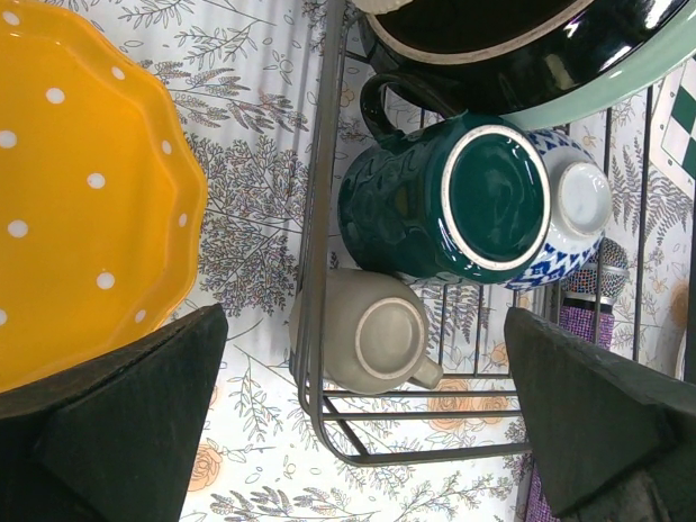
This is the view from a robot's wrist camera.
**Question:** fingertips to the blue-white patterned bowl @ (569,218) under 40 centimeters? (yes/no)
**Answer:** yes

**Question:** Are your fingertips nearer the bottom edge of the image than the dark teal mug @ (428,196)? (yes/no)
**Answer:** yes

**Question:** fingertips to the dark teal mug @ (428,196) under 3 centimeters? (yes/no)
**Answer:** no

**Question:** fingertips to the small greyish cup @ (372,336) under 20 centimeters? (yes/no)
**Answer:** yes

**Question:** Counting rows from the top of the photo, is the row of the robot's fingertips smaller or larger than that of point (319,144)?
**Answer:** larger

